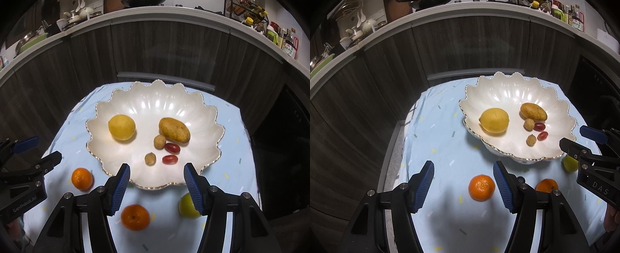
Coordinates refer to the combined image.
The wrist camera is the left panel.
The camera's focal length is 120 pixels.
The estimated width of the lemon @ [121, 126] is 5.8 centimeters.
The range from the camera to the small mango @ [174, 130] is 24.6 centimeters.
